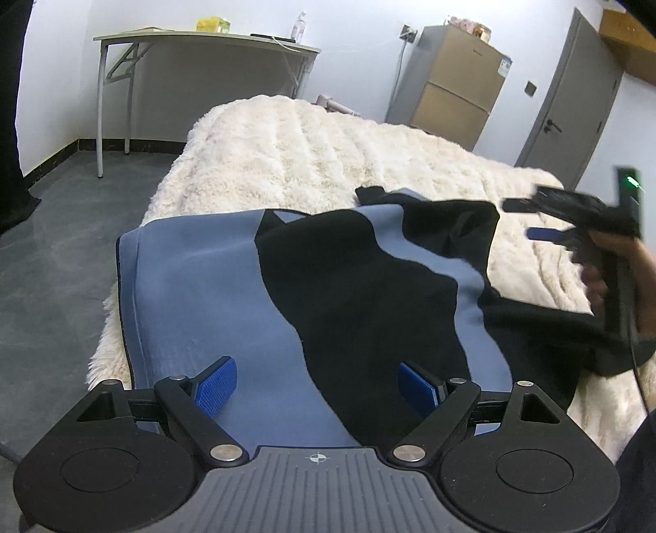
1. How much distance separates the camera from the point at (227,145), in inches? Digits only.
15.0
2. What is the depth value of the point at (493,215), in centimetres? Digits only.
37.5
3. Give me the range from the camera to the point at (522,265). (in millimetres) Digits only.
415
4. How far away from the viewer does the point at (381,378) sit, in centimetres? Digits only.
20.1
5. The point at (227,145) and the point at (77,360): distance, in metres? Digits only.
0.664
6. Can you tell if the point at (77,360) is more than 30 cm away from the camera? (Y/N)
Y.
